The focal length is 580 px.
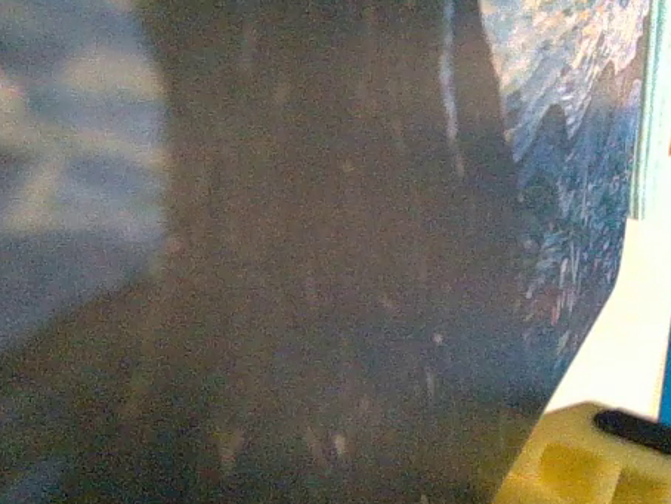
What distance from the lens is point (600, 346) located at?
25.38 inches

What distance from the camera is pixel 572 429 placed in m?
0.106

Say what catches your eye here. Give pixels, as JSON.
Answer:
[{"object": "painted tin", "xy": [566, 110]}]

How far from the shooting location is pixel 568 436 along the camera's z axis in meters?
0.104

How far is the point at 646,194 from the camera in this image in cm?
28.6

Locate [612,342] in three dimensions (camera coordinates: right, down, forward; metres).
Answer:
(0.305, 0.099, 0.639)

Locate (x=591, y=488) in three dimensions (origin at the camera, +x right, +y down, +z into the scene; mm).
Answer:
(44, 40, 99)

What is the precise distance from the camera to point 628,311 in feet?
2.069

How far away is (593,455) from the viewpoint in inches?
3.95

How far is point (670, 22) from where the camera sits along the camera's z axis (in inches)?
8.10

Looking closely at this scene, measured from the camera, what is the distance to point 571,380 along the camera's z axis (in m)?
0.663
